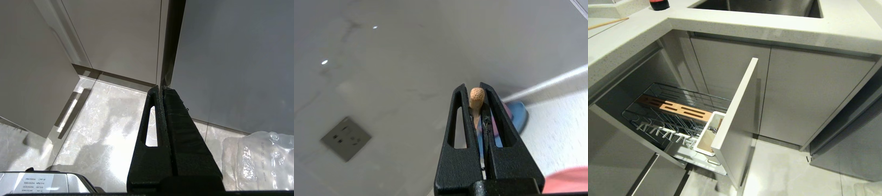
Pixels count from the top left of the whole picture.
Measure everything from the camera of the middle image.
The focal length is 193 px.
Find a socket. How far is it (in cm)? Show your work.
Pixel: (345, 138)
Edges: (333, 127), (359, 150)
Span in the image = sqrt((359 - 333)^2 + (150 - 127)^2) = 35 px
True span ≈ 8.9 cm
Distance from the camera = focal length * true span / span in the image = 193 * 8.9 / 35 = 49.1 cm
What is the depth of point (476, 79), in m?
0.651
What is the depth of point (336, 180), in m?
0.480
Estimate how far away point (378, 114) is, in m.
0.545
